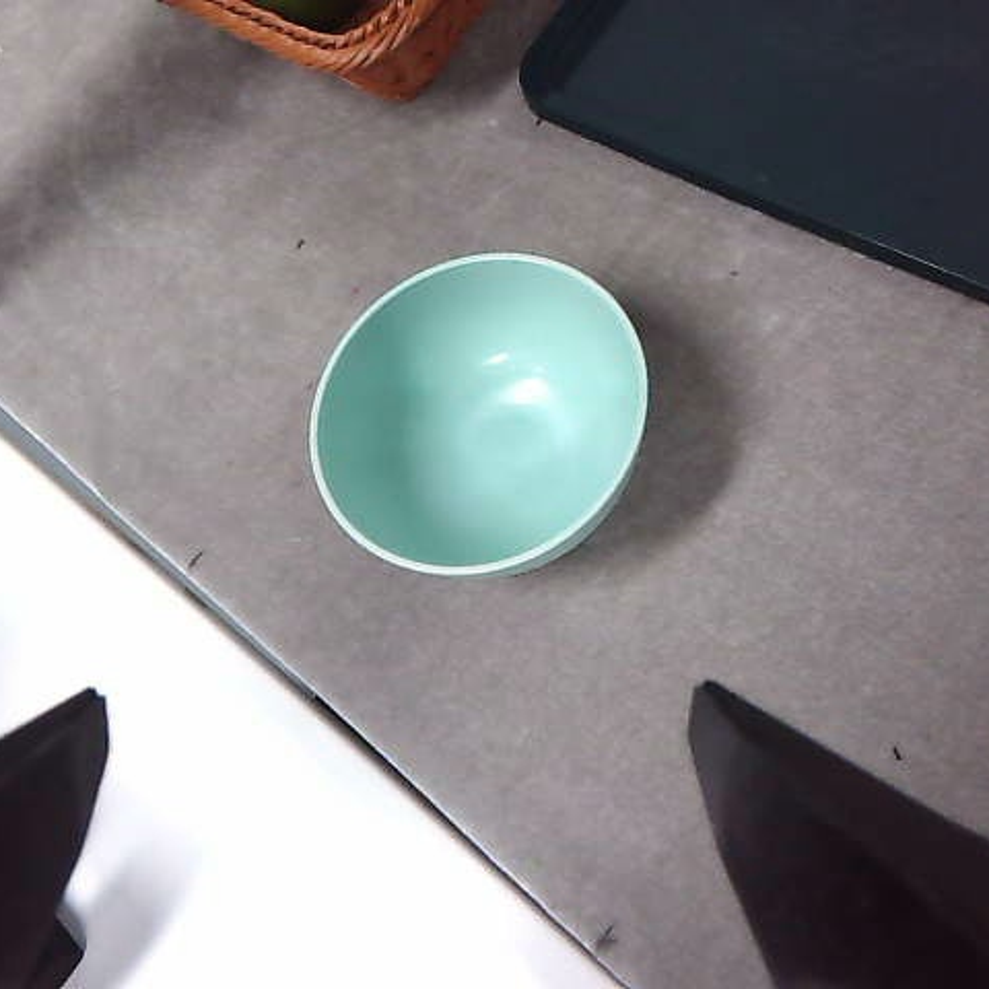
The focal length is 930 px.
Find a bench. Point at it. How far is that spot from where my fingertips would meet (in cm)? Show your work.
Where the fingertips would meet: at (407, 714), depth: about 12.3 cm
Bench: at (796, 559), depth: about 31.5 cm
Ahead = object depth - fingertip depth = 31.5 - 12.3 = 19.2 cm
Right of the fingertips: about 13.3 cm
Down from the fingertips: about -0.7 cm
Straight-line distance = sqrt(ahead^2 + right^2 + down^2) = sqrt(19.2^2 + 13.3^2 + (-0.7)^2) = 23.4 cm
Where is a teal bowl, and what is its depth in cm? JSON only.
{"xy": [481, 413], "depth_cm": 37.0}
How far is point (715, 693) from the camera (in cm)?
11.9
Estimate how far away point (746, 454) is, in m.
0.33
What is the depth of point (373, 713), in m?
0.35
